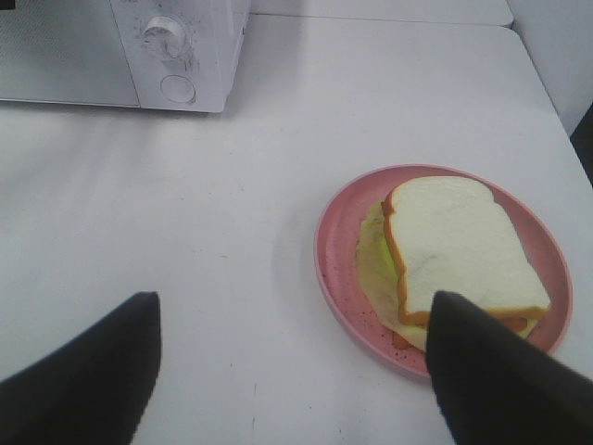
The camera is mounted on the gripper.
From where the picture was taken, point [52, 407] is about seven centimetres away.
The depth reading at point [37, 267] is forty-one centimetres.
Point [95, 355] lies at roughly eight centimetres from the camera.
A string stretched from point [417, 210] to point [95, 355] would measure thirty-three centimetres.
